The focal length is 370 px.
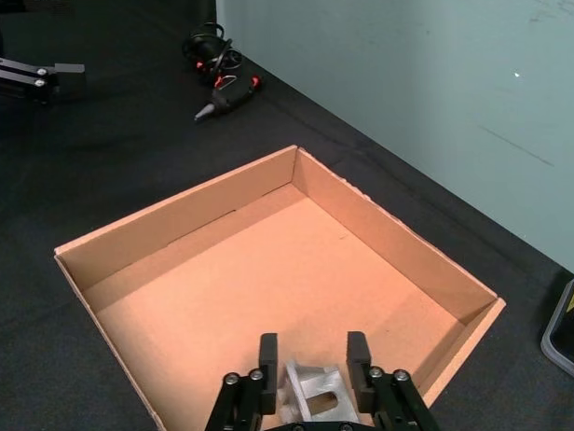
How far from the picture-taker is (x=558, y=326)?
0.26 meters

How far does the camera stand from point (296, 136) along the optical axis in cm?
40.6

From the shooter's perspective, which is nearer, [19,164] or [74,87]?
[74,87]

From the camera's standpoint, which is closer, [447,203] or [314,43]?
[447,203]

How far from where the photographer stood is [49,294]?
0.776 ft

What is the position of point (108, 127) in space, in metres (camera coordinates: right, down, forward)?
(-0.180, -0.089, 0.369)

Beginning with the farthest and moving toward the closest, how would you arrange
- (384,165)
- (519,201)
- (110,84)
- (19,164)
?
(519,201) → (110,84) → (384,165) → (19,164)

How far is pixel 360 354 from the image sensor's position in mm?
148

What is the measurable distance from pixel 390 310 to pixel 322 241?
0.08 metres

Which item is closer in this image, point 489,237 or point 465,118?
point 489,237

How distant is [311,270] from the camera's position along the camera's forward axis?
0.922 ft

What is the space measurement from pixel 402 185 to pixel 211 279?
21.7cm

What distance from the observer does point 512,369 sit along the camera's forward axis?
24.8 centimetres

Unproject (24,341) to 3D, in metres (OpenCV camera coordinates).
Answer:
(-0.155, 0.075, 0.214)

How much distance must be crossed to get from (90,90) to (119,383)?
33.6 cm

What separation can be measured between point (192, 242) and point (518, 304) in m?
0.26

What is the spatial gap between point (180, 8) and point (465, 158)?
2.371 feet

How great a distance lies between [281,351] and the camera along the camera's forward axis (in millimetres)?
231

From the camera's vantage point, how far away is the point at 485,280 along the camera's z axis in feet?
0.99

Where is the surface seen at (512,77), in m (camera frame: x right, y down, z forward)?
(0.325, -0.199, 0.528)

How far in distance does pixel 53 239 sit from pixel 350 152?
0.29 m

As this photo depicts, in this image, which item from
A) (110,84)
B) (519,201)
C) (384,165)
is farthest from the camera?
(519,201)

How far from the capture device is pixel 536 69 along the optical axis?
502 millimetres
